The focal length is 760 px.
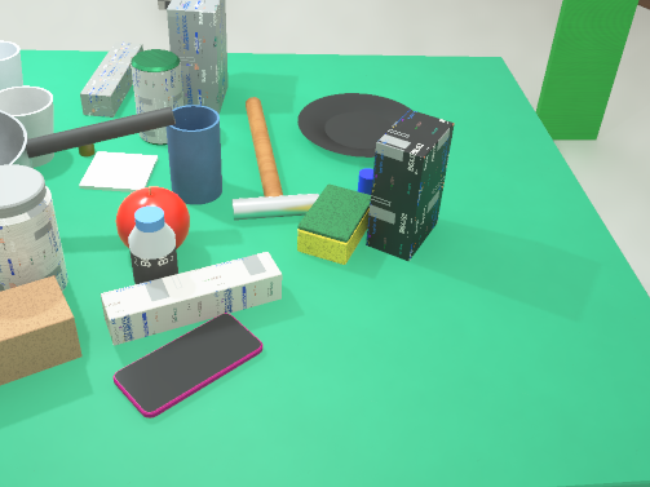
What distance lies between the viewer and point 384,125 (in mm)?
1176

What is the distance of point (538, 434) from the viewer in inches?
29.01

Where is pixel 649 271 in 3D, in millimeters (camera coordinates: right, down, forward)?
(1029, 90, 2384)

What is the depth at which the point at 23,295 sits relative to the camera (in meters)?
0.776

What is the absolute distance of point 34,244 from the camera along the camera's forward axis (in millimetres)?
789

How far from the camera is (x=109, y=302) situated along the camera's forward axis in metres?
0.798

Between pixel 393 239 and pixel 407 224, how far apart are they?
0.034 meters

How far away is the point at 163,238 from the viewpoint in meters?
0.818

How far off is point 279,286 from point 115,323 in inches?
7.03

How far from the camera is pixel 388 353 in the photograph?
81.2cm

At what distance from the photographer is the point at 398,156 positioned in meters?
0.852

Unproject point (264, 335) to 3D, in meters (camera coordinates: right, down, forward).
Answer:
(-0.064, 0.098, 0.825)

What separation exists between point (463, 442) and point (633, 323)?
0.278 metres
